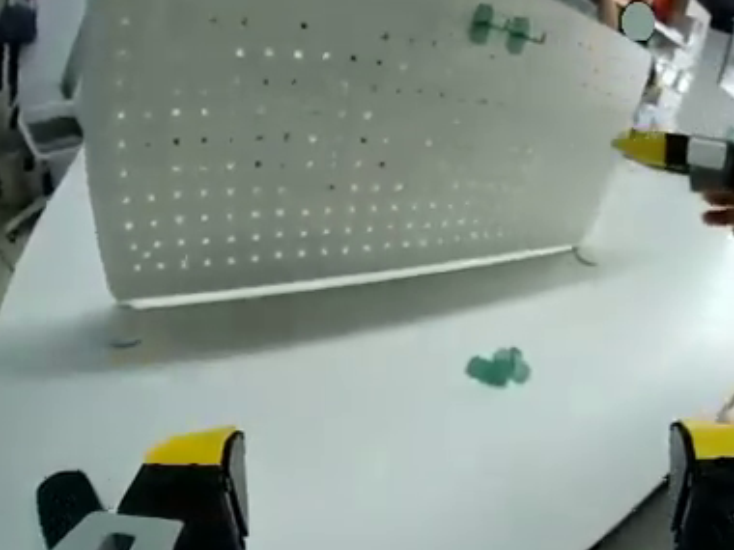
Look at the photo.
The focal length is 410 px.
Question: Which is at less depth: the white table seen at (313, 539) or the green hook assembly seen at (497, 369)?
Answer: the white table

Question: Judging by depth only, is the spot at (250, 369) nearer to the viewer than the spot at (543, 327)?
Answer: yes

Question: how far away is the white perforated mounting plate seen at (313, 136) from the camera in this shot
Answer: 36.6cm

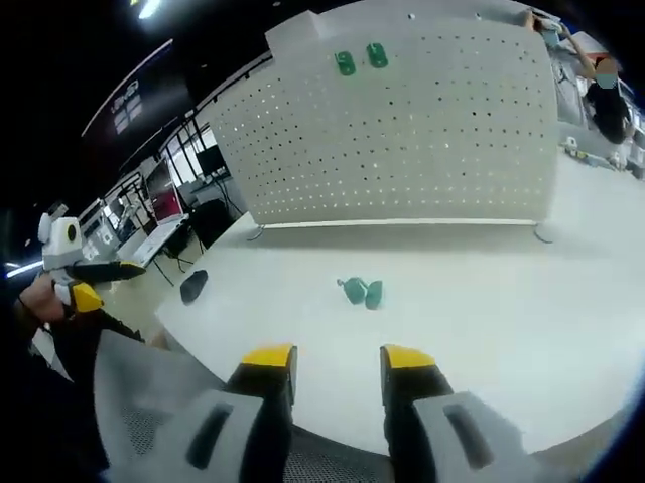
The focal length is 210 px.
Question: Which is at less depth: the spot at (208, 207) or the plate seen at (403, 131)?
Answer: the plate seen at (403, 131)

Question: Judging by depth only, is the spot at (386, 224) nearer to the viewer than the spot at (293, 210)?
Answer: yes

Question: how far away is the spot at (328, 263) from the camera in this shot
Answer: 37.9cm

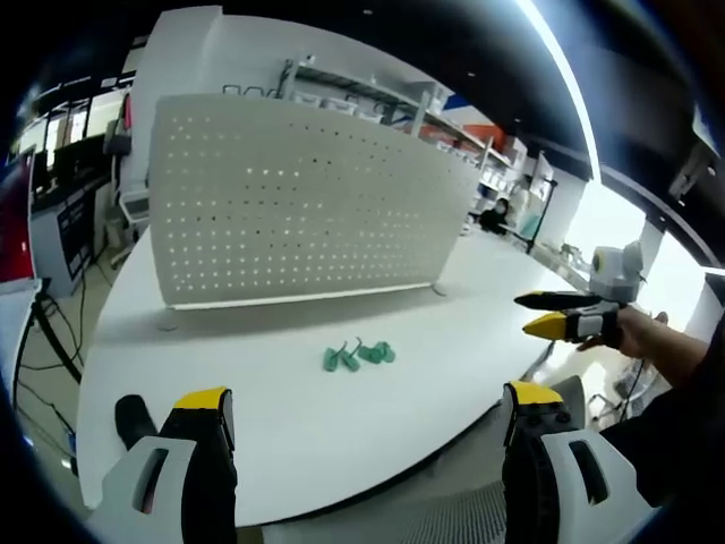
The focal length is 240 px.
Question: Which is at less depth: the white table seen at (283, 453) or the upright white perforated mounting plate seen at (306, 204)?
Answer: the white table

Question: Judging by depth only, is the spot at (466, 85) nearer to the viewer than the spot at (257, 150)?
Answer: no

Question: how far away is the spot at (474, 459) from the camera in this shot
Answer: 27.7cm

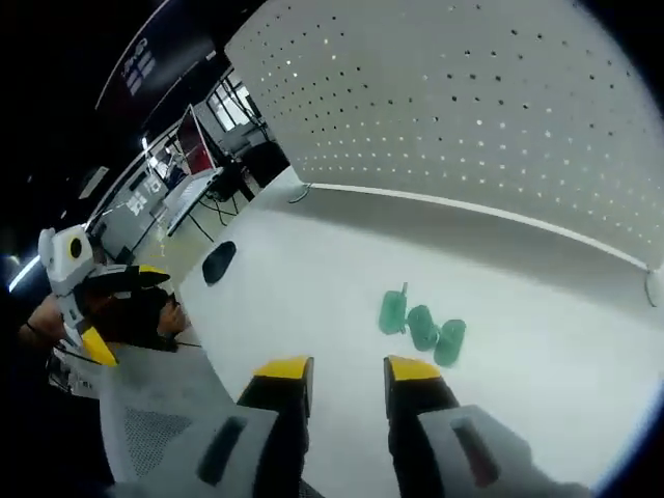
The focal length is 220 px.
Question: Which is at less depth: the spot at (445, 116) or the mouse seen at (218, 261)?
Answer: the spot at (445, 116)

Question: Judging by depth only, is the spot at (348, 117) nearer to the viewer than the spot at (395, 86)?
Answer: no

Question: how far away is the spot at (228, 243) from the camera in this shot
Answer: 41.9cm

